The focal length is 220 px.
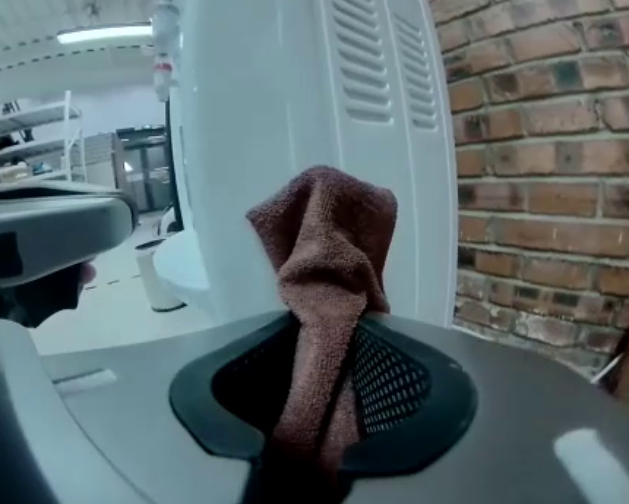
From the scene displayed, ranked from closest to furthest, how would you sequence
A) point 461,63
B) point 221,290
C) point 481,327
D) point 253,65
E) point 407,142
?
1. point 253,65
2. point 221,290
3. point 407,142
4. point 461,63
5. point 481,327

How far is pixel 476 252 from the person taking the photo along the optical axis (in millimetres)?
365

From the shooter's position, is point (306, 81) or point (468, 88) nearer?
point (306, 81)

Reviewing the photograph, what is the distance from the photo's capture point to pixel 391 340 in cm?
8.0

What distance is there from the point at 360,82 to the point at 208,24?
104 mm

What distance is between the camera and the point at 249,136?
0.11 metres

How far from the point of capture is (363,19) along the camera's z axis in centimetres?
10.8

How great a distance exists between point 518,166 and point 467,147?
95 mm

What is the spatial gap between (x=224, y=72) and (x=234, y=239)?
9.1 cm

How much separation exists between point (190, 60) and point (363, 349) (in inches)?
6.51

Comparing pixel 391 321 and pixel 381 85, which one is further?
pixel 381 85

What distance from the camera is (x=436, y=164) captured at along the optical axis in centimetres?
19.3

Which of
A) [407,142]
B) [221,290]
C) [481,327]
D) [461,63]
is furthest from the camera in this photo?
[481,327]

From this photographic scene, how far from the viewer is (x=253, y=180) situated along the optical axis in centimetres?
11.1

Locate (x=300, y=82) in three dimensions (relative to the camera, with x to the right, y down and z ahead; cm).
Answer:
(-0.9, -9.2, 9.8)

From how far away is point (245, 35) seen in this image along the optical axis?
2.94 inches

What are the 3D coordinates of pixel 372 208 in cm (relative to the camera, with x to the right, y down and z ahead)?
(2.8, -2.0, 10.1)

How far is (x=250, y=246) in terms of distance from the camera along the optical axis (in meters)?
0.12

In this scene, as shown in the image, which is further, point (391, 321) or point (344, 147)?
point (344, 147)

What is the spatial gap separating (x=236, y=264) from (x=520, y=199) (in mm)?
411

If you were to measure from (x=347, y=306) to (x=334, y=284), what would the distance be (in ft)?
0.04

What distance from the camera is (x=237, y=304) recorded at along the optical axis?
4.86 inches

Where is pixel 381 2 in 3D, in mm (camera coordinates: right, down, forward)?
(58, -215, 112)
